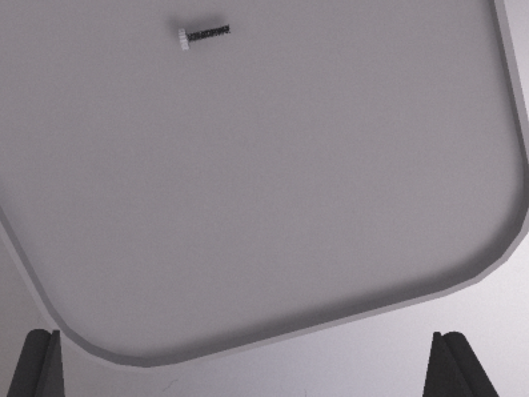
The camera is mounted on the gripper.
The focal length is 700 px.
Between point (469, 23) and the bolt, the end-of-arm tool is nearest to the bolt.
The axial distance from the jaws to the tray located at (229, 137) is 157 mm.
